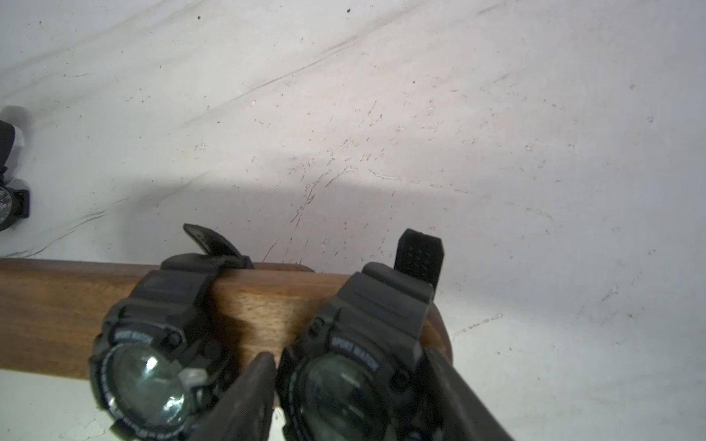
**Question:** camera to the spot at (361, 154) distance pls
Answer in mm.
**Answer:** 198

**Question:** camera to the spot at (35, 142) distance pls
Answer in mm.
**Answer:** 248

**Question:** camera to the spot at (515, 127) distance pls
Answer in mm.
**Answer:** 185

**Question:** camera to the black sport watch at (353, 375) distance pls
Answer in mm.
**Answer:** 82

**Question:** camera to the spot at (521, 285) distance pls
Answer in mm.
**Answer:** 173

**Question:** camera to the spot at (247, 433) distance pls
Answer in mm.
**Answer:** 72

